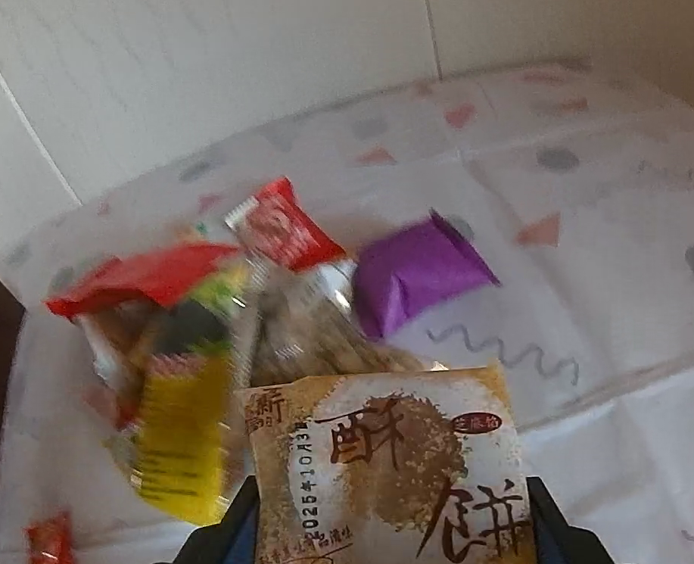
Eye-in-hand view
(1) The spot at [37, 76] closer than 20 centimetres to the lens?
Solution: nope
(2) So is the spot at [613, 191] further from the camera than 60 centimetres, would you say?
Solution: nope
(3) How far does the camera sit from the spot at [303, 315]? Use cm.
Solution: 18.7 centimetres
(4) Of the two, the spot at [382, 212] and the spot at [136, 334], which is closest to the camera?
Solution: the spot at [136, 334]
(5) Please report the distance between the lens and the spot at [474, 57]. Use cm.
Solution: 41.2 centimetres
